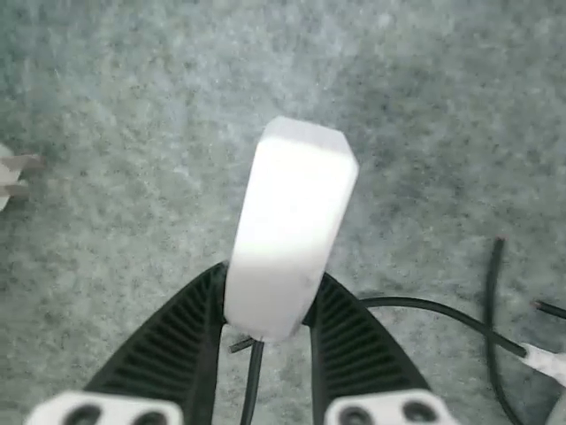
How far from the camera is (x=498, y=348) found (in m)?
0.178

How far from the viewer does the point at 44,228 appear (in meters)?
0.170

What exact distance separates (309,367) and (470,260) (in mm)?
84

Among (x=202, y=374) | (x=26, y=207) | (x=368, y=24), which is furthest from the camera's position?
(x=26, y=207)

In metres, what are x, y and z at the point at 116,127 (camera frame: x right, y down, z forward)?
(-0.064, -0.032, 0.158)

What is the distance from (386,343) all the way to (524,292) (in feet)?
0.368

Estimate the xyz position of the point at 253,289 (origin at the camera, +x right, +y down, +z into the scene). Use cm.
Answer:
(-0.7, 2.1, 10.6)

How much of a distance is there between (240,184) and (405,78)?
75mm

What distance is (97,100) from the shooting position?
156mm

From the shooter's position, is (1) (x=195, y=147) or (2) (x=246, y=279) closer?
(2) (x=246, y=279)

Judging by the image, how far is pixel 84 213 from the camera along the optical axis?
0.168 meters

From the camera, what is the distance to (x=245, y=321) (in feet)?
0.361

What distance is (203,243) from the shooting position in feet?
0.554

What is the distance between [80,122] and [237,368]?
12.5cm

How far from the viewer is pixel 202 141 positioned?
6.24 inches

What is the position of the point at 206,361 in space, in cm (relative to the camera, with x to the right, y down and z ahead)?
(-1.6, 3.5, 9.1)

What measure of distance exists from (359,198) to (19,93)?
0.140 m

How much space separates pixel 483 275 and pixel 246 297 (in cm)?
11.3

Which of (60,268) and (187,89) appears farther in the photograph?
(60,268)

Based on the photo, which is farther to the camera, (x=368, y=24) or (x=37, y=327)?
(x=37, y=327)

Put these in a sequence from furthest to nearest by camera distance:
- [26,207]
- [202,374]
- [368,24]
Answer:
[26,207], [368,24], [202,374]

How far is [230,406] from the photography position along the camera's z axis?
0.620ft

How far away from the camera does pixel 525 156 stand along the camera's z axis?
0.514 feet
